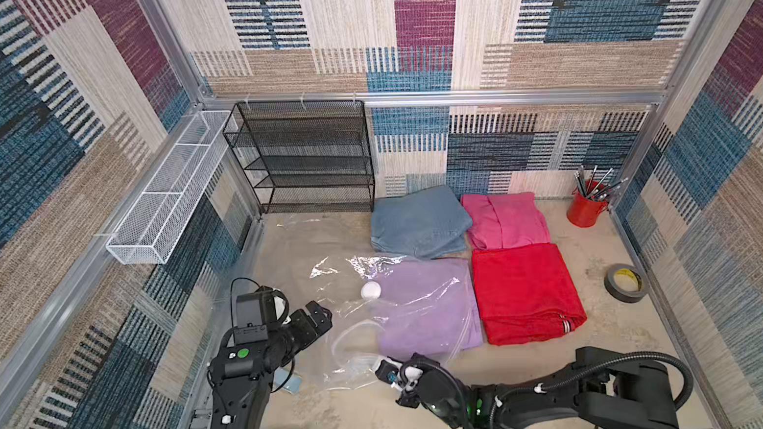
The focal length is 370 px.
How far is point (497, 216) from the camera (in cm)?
111.3
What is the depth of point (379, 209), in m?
1.133
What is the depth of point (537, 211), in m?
1.142
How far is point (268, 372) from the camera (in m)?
0.544
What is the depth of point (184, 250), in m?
0.892
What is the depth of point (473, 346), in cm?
89.2
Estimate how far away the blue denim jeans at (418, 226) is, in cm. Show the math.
Opposite edges: (370, 239), (467, 213)
Actual size ≈ 29.5 cm
Size in pixels = √((467 - 370)² + (239 - 213)²) = 100 px
Depth = focal length · actual size / size in pixels = 370 · 29.5 / 100 = 109.2 cm
